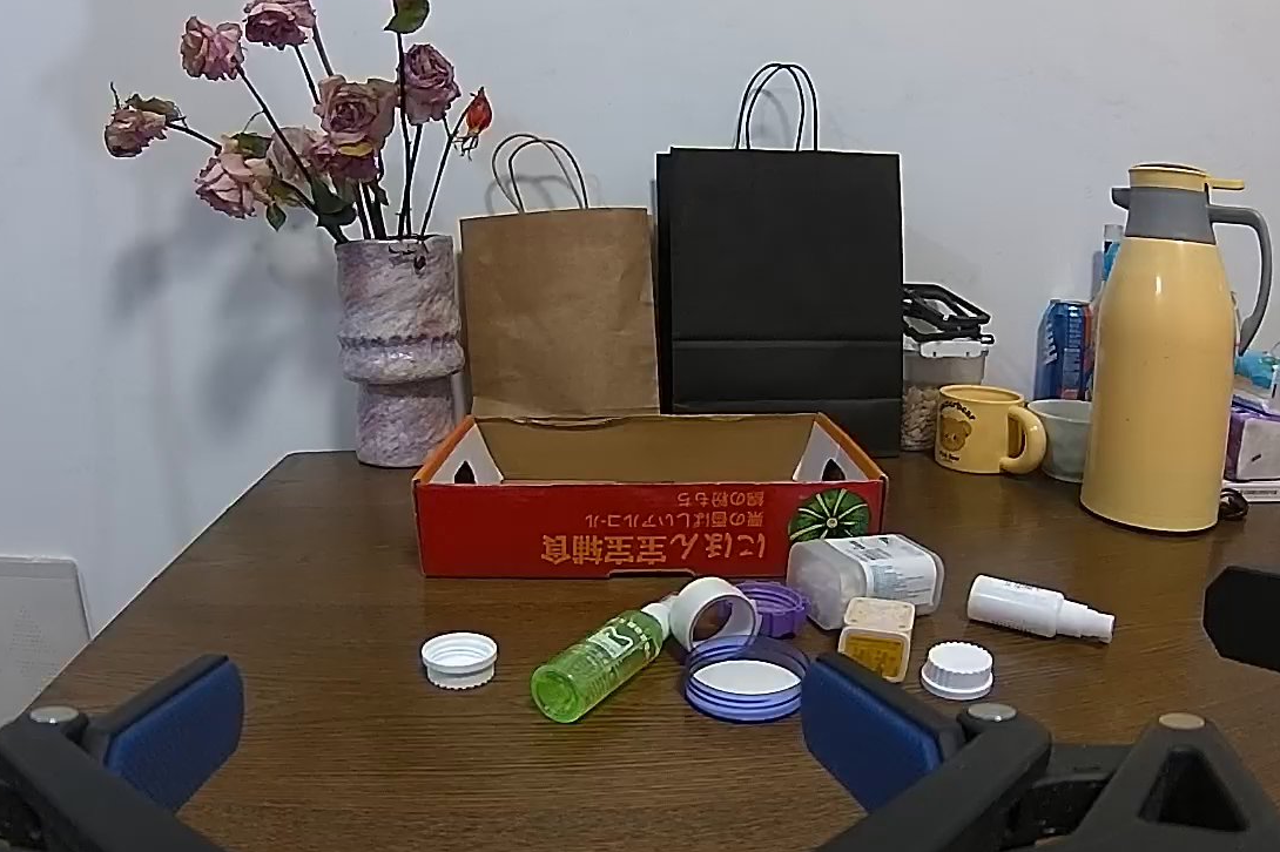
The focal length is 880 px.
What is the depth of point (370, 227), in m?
0.877
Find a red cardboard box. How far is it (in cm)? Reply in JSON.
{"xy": [637, 491], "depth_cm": 58.3}
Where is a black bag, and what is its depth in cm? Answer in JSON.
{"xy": [780, 247], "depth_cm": 86.0}
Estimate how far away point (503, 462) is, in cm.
82.7
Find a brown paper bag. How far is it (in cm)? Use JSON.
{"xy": [559, 289], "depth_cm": 92.6}
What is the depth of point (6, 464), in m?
1.062
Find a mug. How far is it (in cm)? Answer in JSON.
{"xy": [976, 421], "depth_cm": 80.6}
